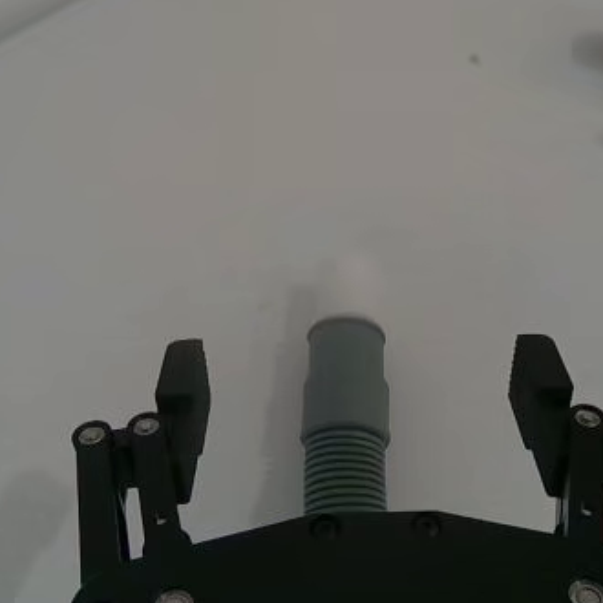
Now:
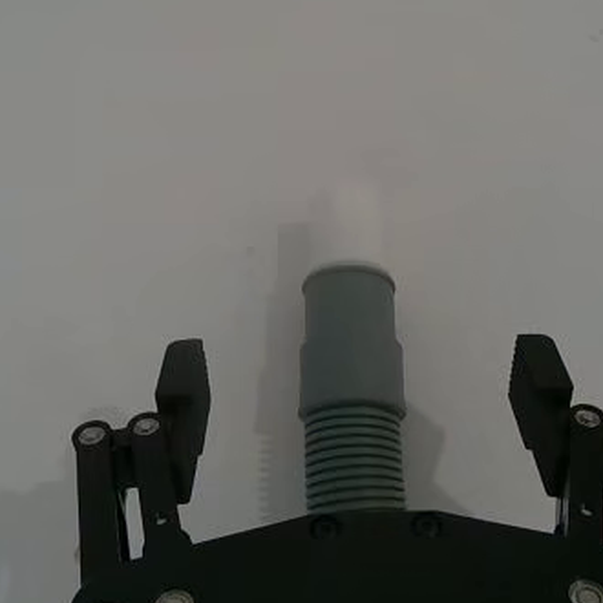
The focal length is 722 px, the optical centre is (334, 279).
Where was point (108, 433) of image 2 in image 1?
on the gripper
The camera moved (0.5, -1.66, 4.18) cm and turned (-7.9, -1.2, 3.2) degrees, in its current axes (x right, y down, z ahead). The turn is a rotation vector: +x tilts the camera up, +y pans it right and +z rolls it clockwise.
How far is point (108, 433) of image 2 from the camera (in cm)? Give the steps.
Match in image 1: it moves with the camera, so can't triangulate
Depth ≈ 14.5 cm
